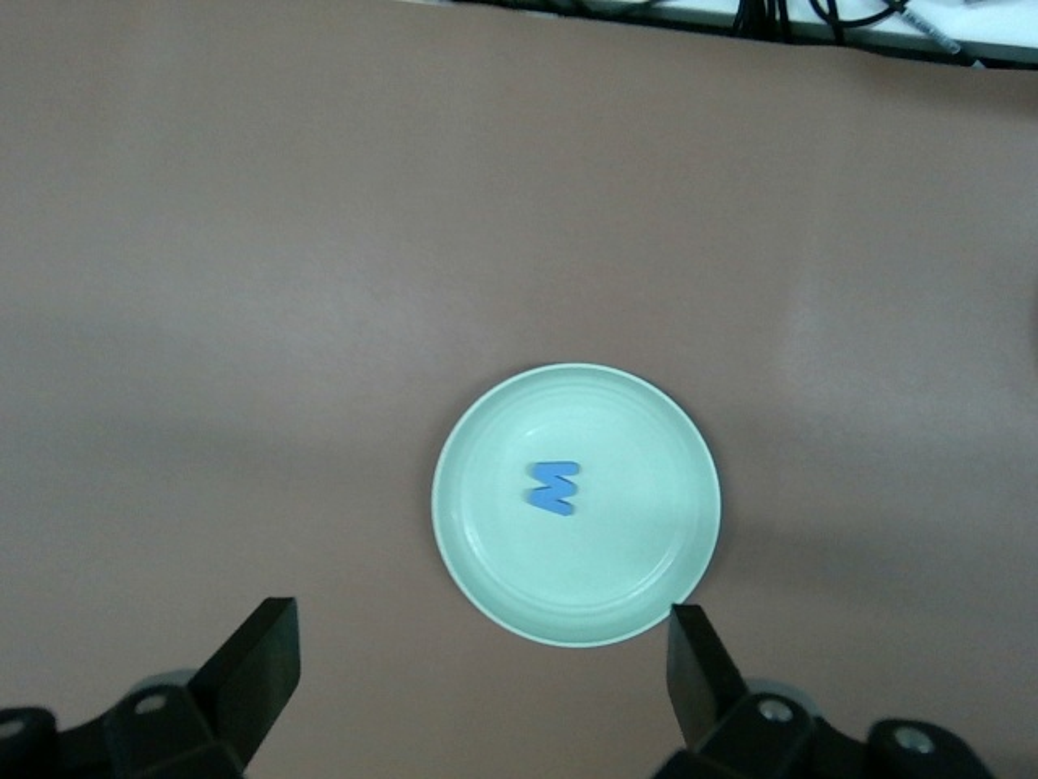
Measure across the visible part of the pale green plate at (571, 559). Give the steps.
Physical span ≈ 19.9 cm
Edges: (476, 604), (675, 405)
Span in pixels = sqrt((675 - 476)^2 + (604 - 405)^2) = 281 px
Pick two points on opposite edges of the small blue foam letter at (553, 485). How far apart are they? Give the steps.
Physical span ≈ 3.5 cm
Edges: (550, 510), (556, 462)
Span in pixels = sqrt((556 - 550)^2 + (510 - 462)^2) = 48 px
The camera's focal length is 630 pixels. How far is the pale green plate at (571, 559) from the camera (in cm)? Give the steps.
Depth = focal length * physical span / span in pixels = 630 * 19.9 / 281 = 44.6 cm
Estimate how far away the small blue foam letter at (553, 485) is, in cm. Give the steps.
Depth = focal length * physical span / span in pixels = 630 * 3.5 / 48 = 45.9 cm
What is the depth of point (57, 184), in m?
0.487
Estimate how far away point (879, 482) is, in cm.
44.8
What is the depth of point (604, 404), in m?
0.451
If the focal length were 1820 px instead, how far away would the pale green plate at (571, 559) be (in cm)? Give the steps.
Depth = focal length * physical span / span in pixels = 1820 * 19.9 / 281 = 128.9 cm
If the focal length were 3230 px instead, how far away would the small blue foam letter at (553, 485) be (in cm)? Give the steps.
Depth = focal length * physical span / span in pixels = 3230 * 3.5 / 48 = 235.5 cm
